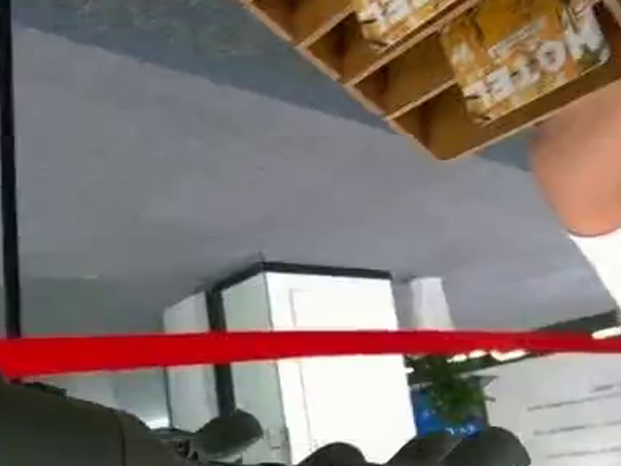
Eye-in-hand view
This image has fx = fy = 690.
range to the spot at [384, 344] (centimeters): 114.7
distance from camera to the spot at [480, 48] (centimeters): 25.4
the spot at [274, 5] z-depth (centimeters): 26.1
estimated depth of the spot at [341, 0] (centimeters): 24.8
